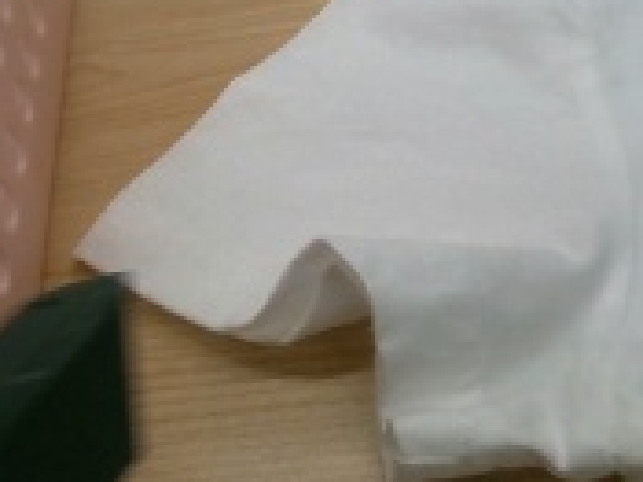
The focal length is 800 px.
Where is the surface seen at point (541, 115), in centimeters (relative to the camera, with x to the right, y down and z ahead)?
(5.2, -3.0, 18.7)

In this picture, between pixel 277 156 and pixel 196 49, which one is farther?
pixel 196 49

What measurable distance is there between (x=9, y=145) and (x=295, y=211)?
0.062 m

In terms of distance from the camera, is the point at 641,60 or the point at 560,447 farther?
the point at 641,60

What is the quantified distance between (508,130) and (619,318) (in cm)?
5.5

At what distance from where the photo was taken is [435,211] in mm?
174

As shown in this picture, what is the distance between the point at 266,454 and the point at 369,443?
1.9cm

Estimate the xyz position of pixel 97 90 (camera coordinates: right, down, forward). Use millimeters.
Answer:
(-58, -39, 216)

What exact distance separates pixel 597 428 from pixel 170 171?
113 mm

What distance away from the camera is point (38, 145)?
191 mm

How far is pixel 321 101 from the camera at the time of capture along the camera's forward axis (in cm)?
20.1

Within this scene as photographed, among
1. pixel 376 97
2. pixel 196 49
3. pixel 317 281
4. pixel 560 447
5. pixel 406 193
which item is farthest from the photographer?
pixel 196 49

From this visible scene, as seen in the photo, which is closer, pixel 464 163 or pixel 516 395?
pixel 516 395

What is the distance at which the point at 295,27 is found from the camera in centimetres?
22.1

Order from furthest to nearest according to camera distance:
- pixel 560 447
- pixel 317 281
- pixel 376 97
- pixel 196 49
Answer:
pixel 196 49
pixel 376 97
pixel 317 281
pixel 560 447

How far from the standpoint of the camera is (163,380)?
0.158 m

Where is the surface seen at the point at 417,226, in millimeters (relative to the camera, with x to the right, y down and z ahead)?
(21, -3, 172)

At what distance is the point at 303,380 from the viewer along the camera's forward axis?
15.4cm

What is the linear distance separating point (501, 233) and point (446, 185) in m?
0.018

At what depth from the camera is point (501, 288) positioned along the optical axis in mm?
158

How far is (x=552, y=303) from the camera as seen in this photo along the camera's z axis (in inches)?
6.10

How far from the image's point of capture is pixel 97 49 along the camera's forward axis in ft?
0.741

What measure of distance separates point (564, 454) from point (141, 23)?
0.165 metres
